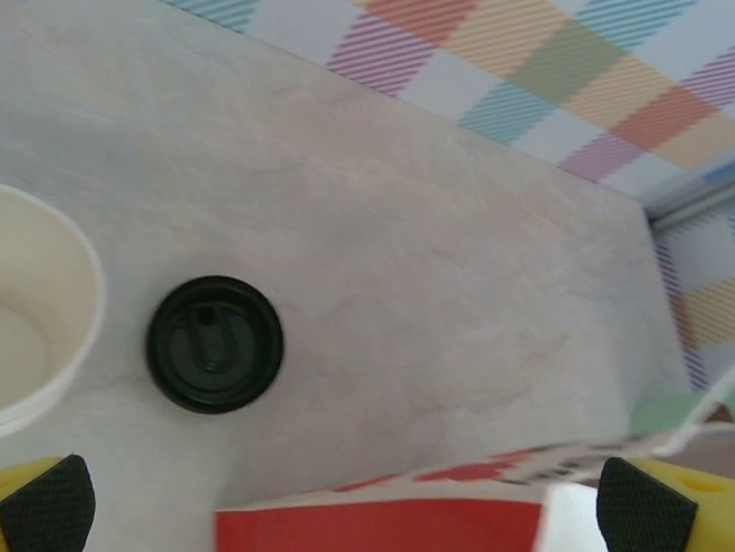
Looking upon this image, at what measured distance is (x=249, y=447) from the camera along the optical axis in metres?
0.350

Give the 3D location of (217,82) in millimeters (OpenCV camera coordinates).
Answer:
(-132, -171, 452)

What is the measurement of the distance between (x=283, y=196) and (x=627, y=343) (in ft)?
1.543

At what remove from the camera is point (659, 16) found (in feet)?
1.654

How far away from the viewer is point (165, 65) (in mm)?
429

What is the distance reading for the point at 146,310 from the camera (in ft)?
1.136

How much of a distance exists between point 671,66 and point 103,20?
55.6 centimetres

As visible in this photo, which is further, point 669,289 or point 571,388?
point 669,289

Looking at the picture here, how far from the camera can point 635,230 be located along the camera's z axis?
76.9 centimetres

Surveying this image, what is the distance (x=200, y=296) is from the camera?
1.112 ft

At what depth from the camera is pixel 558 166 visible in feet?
2.334

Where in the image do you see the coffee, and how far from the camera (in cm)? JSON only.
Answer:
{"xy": [214, 343], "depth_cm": 34.5}

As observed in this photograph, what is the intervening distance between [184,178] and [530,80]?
0.384 meters

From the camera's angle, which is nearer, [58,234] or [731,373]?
[58,234]

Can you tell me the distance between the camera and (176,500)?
1.027 feet

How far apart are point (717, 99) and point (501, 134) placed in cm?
24.1

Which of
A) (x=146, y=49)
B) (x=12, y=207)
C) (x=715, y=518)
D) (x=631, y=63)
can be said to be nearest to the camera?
(x=715, y=518)

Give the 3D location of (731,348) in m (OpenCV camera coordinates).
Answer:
(0.506, 0.102, 0.736)
